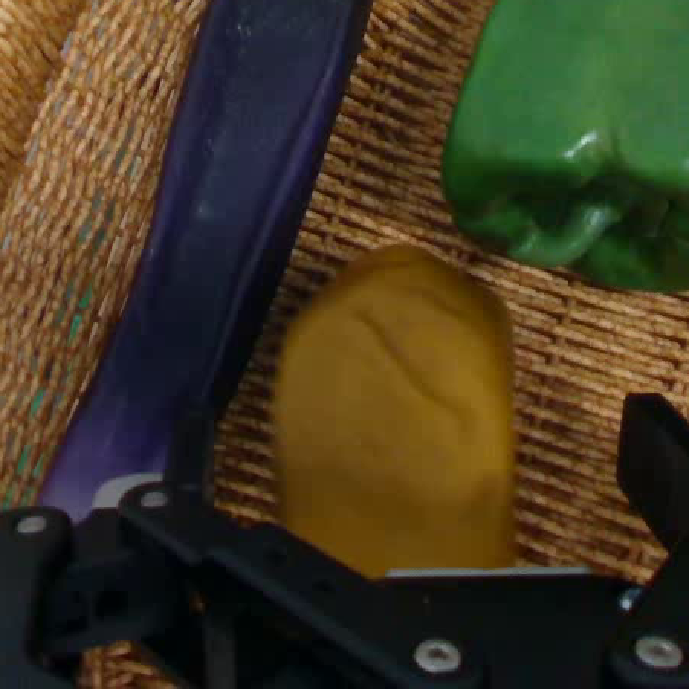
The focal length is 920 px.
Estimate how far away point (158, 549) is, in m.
0.13
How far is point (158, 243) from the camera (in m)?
0.20
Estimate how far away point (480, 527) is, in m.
0.17
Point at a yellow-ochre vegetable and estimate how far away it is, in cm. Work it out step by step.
Position in the image: (401, 416)
Opposite edges: (271, 414), (513, 407)
Size in pixels = √((513 - 271)² + (414 - 407)²) = 242 px
True size ≈ 4.7 cm
Depth = focal length · true size / size in pixels = 920 · 4.7 / 242 = 17.9 cm
